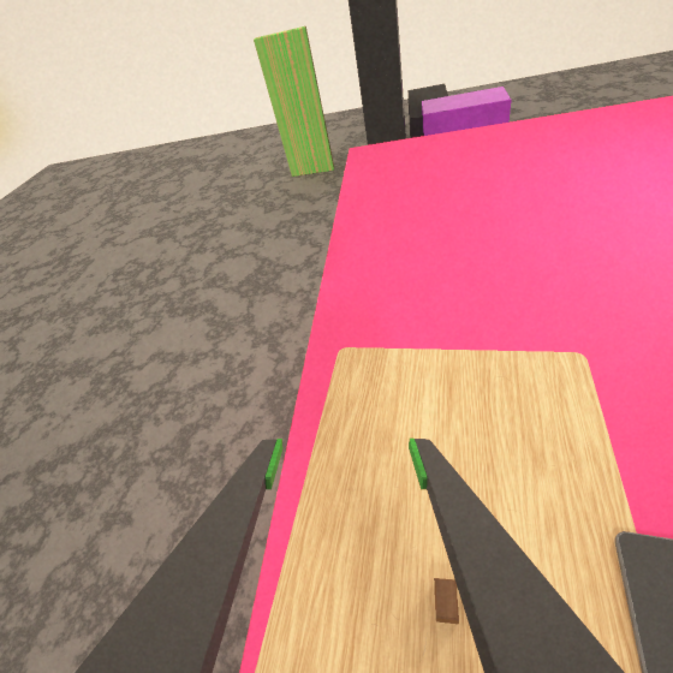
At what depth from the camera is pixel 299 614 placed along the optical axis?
391 mm

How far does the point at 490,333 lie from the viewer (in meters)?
0.590

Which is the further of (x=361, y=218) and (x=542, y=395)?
(x=361, y=218)

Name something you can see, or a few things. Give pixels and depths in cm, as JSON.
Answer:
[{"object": "block", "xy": [446, 601], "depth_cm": 35.7}]

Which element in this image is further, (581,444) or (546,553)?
(581,444)

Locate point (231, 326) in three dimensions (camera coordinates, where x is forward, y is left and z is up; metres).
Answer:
(2.066, 0.552, 0.054)

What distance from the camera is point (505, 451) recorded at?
46.3 centimetres

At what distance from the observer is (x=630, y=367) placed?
0.507 metres

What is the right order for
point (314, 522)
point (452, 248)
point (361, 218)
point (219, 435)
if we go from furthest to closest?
point (219, 435)
point (361, 218)
point (452, 248)
point (314, 522)

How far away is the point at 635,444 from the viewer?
44.0cm

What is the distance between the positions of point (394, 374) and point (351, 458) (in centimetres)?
14.1

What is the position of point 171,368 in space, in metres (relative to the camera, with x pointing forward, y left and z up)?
(1.934, 0.812, -0.156)

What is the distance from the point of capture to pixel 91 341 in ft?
7.256

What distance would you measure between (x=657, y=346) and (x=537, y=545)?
1.059 ft

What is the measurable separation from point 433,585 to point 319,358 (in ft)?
1.113

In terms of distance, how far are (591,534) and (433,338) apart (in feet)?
1.011

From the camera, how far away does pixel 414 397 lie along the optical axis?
0.539 m

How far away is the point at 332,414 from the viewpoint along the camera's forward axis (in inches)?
21.50
